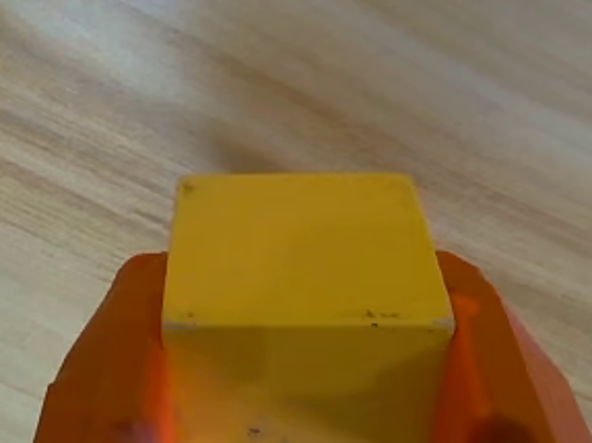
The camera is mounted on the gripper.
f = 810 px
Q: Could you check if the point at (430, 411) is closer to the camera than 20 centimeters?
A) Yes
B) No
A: A) Yes
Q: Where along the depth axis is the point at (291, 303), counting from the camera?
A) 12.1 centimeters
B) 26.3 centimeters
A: A) 12.1 centimeters
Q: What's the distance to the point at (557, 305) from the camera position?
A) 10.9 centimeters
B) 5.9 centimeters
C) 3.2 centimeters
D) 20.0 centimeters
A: D) 20.0 centimeters
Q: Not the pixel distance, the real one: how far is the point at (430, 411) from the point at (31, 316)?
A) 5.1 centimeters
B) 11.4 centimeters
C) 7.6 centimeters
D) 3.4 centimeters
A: B) 11.4 centimeters
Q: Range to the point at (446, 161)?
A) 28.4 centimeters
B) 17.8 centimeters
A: B) 17.8 centimeters
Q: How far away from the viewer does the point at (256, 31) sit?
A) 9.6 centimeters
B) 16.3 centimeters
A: B) 16.3 centimeters
